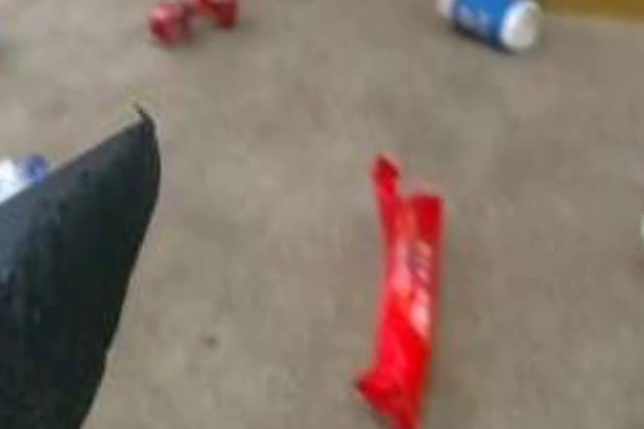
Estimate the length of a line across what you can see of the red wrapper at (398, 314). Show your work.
True size ≈ 18.6 cm
Edge pixels: (389, 425), (408, 196)
Size in the image = sqrt((408 - 389)^2 + (425 - 196)^2) = 230 px
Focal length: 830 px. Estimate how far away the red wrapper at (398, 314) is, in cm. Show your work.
Depth = focal length * true size / size in the image = 830 * 18.6 / 230 = 67.1 cm
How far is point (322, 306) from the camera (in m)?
0.729
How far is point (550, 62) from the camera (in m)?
1.033
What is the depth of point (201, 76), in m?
1.032
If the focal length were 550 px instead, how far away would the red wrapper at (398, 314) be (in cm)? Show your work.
Depth = focal length * true size / size in the image = 550 * 18.6 / 230 = 44.5 cm
